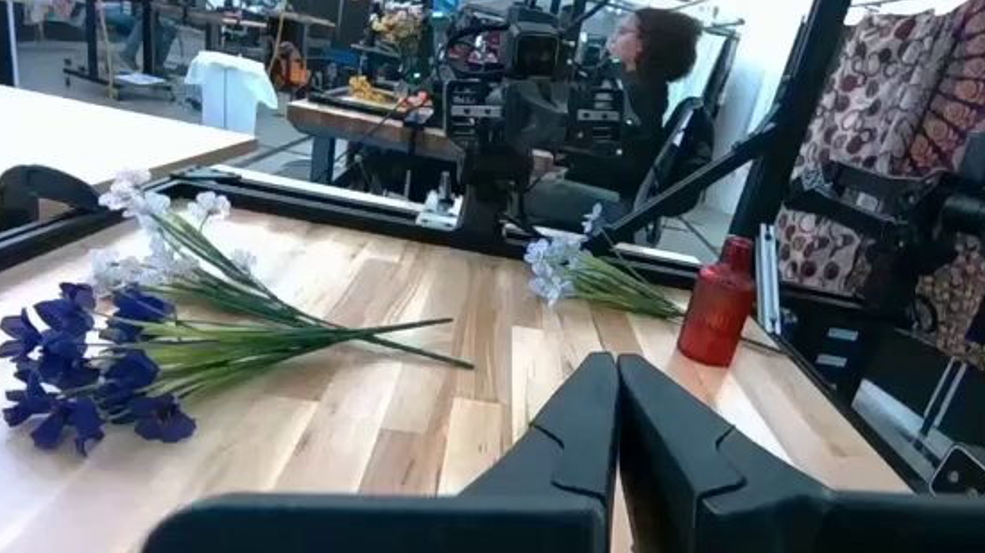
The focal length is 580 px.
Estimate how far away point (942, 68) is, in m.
2.538
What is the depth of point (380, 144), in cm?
167.8
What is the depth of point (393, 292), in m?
0.579
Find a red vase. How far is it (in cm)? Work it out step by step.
Location: (713, 321)
Opposite edges: (701, 362), (742, 238)
Span in the image = √((742 - 701)² + (362 - 238)²) = 131 px
True span ≈ 12.6 cm
Depth = focal length · true span / span in the image = 580 · 12.6 / 131 = 55.8 cm
